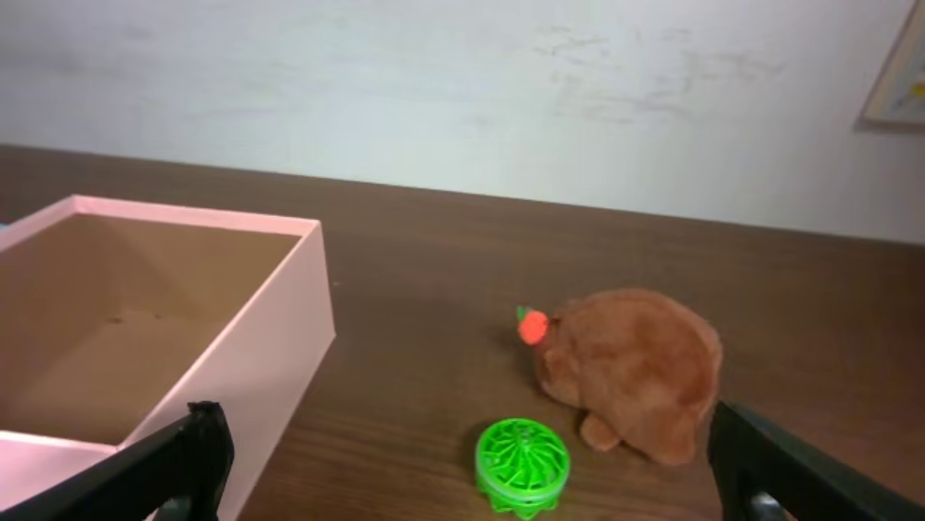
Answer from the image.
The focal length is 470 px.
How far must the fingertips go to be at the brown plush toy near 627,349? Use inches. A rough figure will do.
About 8in
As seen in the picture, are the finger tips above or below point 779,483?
Above
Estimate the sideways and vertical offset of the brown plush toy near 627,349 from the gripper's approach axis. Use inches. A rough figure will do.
4in to the right, then 4in down
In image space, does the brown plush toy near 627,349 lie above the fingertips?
Yes
